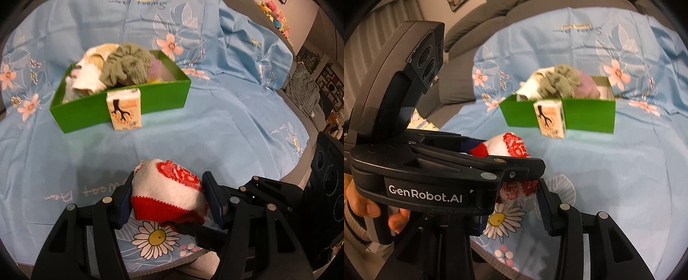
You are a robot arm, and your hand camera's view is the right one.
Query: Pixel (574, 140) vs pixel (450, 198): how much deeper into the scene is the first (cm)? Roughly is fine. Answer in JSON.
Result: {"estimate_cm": 19}
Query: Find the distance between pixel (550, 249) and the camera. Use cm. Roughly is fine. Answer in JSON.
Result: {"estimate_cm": 12}
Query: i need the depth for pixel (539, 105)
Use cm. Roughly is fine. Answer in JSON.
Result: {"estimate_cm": 24}
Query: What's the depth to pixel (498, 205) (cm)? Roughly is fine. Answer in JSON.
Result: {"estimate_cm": 19}
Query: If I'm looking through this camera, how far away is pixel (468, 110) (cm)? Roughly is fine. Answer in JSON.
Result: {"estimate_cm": 57}
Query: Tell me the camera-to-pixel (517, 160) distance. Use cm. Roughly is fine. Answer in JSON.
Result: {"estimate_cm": 9}
